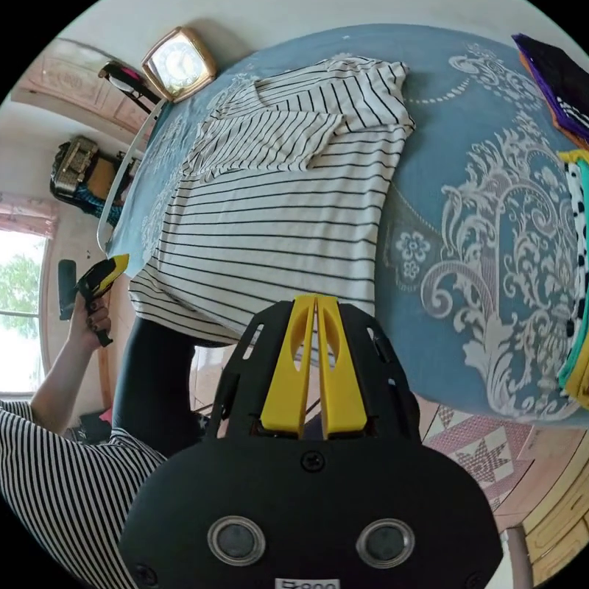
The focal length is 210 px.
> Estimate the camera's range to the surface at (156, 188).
Approximately 886 mm.
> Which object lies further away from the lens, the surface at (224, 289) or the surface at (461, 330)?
The surface at (224, 289).
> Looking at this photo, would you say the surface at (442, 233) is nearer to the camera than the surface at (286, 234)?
Yes.
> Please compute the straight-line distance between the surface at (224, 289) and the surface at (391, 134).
Approximately 531 mm.
